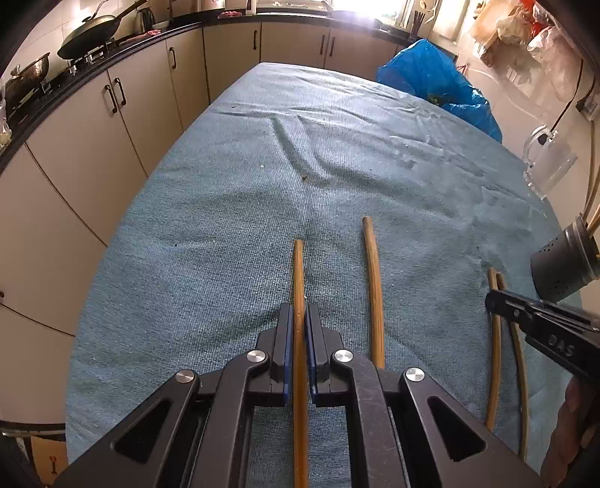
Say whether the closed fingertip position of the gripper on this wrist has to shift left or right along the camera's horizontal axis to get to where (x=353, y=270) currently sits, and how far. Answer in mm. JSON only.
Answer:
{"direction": "right", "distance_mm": 36}

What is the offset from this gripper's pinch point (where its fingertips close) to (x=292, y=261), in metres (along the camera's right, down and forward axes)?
(-0.003, -0.028, 0.013)

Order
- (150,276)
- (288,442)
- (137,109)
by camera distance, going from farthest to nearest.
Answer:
1. (137,109)
2. (150,276)
3. (288,442)

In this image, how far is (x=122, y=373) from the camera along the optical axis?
0.092 m

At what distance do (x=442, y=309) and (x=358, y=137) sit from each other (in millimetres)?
188

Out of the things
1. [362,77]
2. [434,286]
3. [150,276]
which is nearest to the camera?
[150,276]

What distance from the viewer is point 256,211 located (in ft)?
0.519

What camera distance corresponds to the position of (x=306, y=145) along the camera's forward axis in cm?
20.1

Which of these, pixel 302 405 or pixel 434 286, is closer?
pixel 302 405

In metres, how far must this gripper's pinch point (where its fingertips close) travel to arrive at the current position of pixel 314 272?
0.027

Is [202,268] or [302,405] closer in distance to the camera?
[302,405]

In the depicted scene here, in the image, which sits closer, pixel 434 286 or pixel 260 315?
pixel 260 315

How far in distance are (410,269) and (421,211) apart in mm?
63

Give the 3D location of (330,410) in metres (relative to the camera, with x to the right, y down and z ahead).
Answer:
(0.018, 0.087, 0.103)

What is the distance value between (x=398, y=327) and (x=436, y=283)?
0.050m

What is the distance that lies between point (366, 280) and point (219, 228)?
4.04 inches

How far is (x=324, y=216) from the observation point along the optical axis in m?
0.163

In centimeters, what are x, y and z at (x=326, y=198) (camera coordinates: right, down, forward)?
(2.2, -4.0, 17.2)

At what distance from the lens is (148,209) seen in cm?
14.8

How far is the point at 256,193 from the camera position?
166 millimetres

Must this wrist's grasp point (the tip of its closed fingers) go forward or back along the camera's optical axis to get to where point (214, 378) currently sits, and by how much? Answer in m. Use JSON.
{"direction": "back", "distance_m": 0.061}

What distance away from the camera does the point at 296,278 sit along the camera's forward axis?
0.136m

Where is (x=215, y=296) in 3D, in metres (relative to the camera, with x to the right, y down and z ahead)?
(-0.048, 0.026, 0.126)

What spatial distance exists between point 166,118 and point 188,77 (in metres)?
0.304

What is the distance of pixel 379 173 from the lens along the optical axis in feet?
0.638

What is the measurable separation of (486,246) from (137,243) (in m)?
0.306

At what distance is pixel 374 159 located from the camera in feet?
0.674
